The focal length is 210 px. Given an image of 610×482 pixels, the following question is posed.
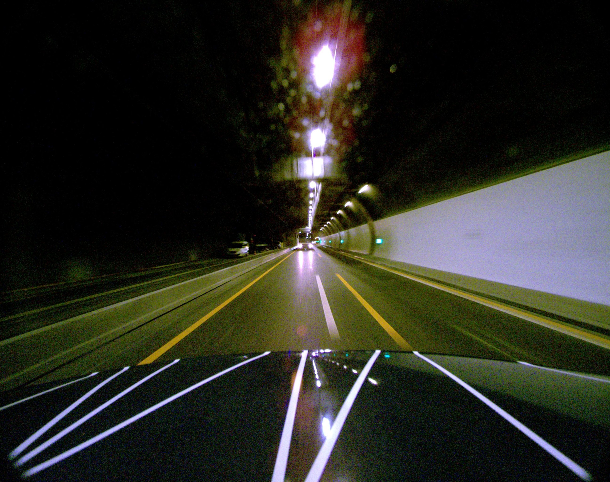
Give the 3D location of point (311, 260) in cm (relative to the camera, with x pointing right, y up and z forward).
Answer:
(41, -143, 1812)

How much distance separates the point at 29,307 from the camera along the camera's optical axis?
248 inches

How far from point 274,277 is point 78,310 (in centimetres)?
645

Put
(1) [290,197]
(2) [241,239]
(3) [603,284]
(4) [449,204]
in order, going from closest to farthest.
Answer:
(3) [603,284] → (4) [449,204] → (2) [241,239] → (1) [290,197]

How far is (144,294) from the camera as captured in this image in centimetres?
753

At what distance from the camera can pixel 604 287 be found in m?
4.23

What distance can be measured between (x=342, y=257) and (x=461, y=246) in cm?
1258

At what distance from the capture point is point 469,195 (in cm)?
759

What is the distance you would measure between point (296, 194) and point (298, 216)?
27.0 m

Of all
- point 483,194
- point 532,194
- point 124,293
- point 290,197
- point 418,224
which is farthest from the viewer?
point 290,197

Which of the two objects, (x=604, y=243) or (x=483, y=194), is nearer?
(x=604, y=243)

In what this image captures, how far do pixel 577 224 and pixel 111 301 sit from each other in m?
12.5

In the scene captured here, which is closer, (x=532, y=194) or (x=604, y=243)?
(x=604, y=243)

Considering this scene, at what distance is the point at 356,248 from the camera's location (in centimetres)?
2627

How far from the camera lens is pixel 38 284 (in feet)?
27.8

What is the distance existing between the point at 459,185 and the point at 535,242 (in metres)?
3.03

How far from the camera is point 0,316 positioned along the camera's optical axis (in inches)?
217

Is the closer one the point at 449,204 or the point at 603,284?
the point at 603,284

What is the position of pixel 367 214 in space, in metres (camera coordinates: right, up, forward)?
(5.56, 2.61, 19.56)

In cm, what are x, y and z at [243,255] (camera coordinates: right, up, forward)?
(-689, -132, 2371)

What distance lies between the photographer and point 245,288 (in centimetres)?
799

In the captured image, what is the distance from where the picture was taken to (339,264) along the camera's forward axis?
48.5ft

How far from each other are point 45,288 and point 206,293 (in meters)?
7.50
